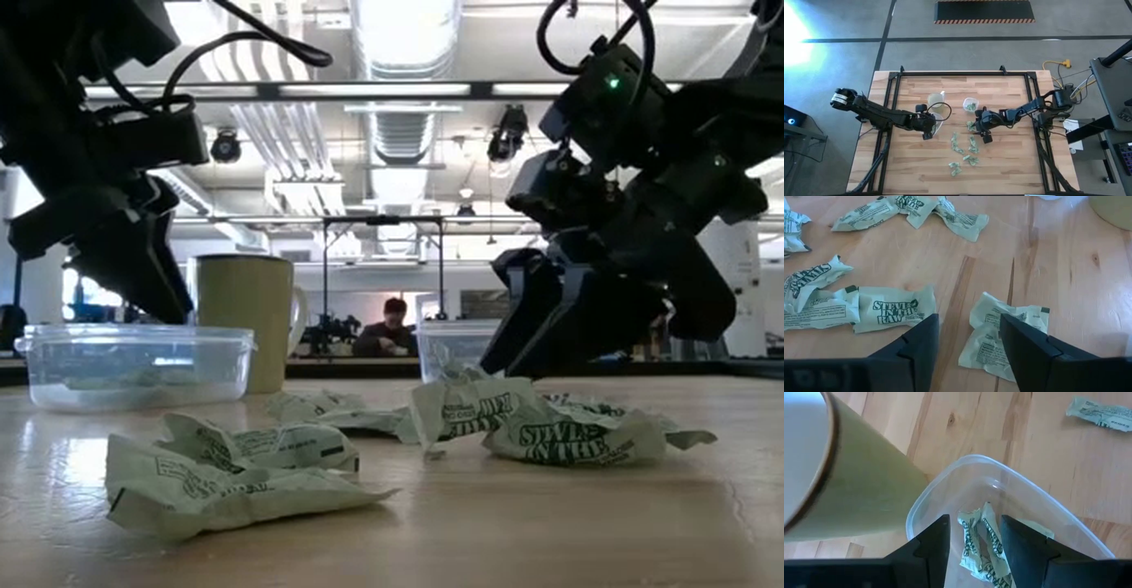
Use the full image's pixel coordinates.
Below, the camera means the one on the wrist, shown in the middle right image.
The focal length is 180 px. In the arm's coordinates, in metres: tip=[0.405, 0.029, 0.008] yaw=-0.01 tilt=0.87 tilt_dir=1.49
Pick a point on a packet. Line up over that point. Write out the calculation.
Packet: at (988, 350)
Spot straight below the gripper: (972, 325)
Gap right in the picture ≈ 0.010 m
Gap up in the picture ≈ -0.015 m
Picture right, in the arm's axes = (cos(yaw), sin(yaw)) = (cos(-0.01), sin(-0.01)) = (1.000, -0.010)
Picture up, in the arm's axes = (-sin(yaw), cos(yaw)) = (0.010, 1.000)
Move = gap right × picture right + gap up × picture up = 0.010 × (1.000, -0.010) + (-0.015) × (0.010, 1.000) = (0.010, -0.015) m
New position = tip + move = (0.405, 0.029) + (0.010, -0.015) = (0.415, 0.014) m
Length of the move = √(0.010² + (-0.015)²) = 0.018 m
Already lined up (within 0.02 m)? 0.018 < 0.02, so yes
